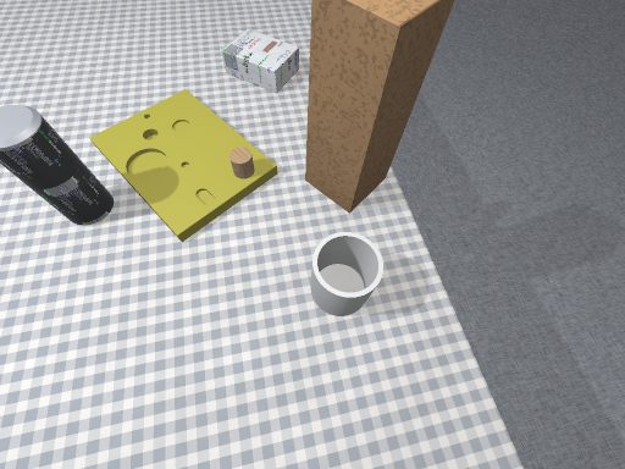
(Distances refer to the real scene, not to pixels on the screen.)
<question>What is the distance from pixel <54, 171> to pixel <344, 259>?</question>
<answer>Approx. 30.2 cm.</answer>
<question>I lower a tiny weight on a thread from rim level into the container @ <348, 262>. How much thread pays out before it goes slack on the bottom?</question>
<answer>Approx. 6.6 cm.</answer>
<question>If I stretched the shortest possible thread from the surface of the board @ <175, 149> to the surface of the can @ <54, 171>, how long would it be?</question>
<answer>Approx. 2.5 cm.</answer>
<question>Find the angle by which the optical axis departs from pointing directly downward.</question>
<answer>Approx. 29 degrees.</answer>
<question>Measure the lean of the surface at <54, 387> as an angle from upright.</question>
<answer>Approx. 90 degrees.</answer>
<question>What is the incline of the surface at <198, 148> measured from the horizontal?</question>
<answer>Approx. 0 degrees.</answer>
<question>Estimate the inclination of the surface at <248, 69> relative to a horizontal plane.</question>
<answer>Approx. 89 degrees.</answer>
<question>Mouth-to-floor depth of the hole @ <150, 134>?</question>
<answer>Approx. 1.1 cm.</answer>
